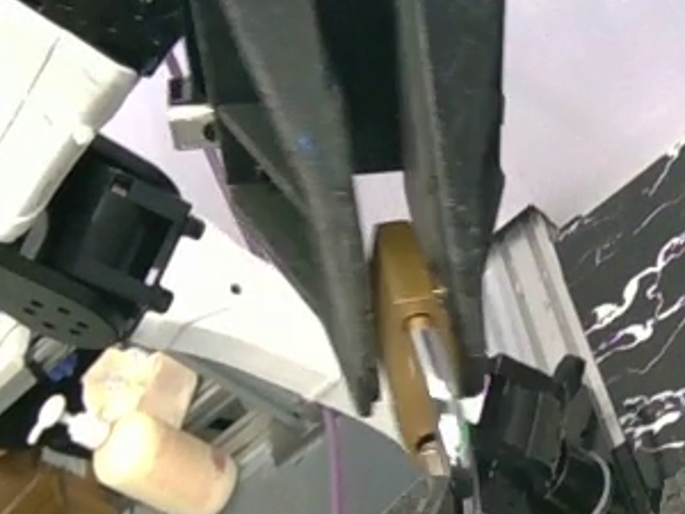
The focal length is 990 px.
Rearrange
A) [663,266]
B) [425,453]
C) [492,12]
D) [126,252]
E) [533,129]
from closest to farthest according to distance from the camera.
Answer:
[425,453]
[492,12]
[126,252]
[663,266]
[533,129]

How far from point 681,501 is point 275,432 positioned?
92.8cm

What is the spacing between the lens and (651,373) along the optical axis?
69.7cm

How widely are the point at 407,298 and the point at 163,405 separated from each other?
932 millimetres

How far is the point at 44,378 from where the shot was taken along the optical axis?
1.484 metres

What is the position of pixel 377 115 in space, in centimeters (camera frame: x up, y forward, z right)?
(3.3, 23.8, 0.9)

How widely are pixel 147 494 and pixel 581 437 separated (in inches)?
18.28

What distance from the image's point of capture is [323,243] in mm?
191

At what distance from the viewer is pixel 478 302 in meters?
0.184

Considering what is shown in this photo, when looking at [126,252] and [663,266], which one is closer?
[126,252]

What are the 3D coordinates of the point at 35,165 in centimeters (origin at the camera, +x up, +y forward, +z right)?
(3.6, 44.8, -12.1)

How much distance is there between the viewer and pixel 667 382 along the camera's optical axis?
0.680 meters

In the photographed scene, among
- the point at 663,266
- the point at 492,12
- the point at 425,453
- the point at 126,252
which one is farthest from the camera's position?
the point at 663,266

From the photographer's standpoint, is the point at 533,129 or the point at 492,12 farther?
the point at 533,129

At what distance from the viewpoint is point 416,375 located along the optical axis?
17.0 centimetres

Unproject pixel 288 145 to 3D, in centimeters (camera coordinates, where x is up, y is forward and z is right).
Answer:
(2.0, 19.2, -0.9)

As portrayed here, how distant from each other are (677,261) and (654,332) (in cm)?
6.4

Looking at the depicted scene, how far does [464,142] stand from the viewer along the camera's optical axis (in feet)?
0.628

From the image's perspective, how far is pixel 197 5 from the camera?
0.220 m

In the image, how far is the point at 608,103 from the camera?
843mm

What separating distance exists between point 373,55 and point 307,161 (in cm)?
4.9

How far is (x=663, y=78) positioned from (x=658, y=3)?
68mm

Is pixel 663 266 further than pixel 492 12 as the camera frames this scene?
Yes
